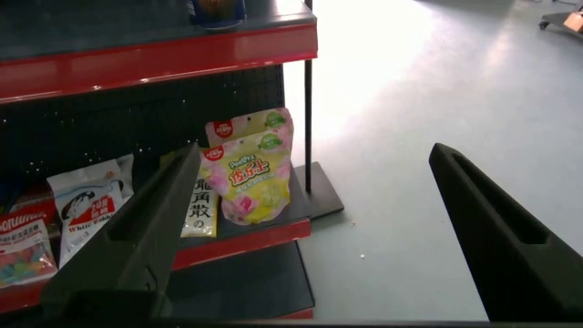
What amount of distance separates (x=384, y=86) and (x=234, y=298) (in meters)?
1.599

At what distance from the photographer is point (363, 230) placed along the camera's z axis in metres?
1.301

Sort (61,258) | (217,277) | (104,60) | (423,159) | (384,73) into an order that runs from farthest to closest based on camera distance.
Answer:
(384,73) → (423,159) → (217,277) → (61,258) → (104,60)

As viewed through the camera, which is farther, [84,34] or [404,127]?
[404,127]

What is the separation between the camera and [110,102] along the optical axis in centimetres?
70.9

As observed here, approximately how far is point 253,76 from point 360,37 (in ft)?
6.333

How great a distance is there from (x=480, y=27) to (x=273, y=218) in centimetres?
276.0

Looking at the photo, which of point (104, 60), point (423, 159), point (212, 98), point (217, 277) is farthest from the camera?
point (423, 159)

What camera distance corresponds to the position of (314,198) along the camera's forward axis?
4.439ft

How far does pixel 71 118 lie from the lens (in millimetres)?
707

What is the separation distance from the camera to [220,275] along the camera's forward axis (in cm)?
102.9

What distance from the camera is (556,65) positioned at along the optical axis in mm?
2161

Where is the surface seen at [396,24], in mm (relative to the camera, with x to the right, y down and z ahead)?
(896, -1178, 2530)

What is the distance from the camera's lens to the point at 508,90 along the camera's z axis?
1976 millimetres

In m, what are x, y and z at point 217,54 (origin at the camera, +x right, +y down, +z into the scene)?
(-0.083, -0.124, 0.341)

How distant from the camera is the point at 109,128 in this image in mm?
745

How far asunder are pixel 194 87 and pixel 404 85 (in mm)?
1637

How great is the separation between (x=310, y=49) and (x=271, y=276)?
2.786 feet

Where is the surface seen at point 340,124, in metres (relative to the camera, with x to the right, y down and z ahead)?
(0.289, -0.228, 1.746)

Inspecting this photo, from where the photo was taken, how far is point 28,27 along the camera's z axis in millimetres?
367

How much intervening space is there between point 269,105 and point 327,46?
1.707 meters

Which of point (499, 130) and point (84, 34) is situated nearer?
point (84, 34)

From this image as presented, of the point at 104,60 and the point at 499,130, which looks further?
the point at 499,130
